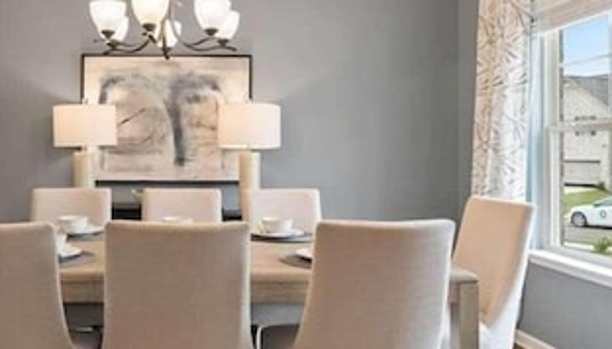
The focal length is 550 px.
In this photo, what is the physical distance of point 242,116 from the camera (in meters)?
3.41

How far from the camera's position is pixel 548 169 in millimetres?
3653

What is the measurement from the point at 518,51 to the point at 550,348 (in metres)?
1.69

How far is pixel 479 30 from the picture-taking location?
387 centimetres

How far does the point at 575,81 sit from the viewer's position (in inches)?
138

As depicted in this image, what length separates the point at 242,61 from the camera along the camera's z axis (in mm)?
3958

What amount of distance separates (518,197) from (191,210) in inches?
74.6

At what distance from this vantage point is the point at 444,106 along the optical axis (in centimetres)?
438

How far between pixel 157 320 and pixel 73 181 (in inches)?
93.0

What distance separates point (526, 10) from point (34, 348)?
3.22 meters

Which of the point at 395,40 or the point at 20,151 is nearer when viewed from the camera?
the point at 20,151

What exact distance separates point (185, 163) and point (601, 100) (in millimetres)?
2452

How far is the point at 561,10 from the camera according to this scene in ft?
11.1

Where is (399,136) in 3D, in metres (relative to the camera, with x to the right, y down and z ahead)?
(0.64, -0.29, 4.31)

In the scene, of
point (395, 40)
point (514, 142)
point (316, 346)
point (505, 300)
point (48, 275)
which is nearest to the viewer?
point (48, 275)

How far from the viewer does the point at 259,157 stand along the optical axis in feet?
13.0

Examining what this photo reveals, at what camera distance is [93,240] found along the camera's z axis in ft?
7.71

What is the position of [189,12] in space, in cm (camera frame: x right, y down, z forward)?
(-84, -116, 379)

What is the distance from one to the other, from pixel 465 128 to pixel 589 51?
107 cm

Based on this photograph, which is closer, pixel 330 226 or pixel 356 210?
pixel 330 226

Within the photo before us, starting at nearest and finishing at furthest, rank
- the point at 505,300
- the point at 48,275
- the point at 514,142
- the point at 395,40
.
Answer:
the point at 48,275 → the point at 505,300 → the point at 514,142 → the point at 395,40

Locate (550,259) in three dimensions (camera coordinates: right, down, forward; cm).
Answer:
(130, 47, 350)

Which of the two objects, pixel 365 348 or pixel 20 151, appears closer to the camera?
pixel 365 348
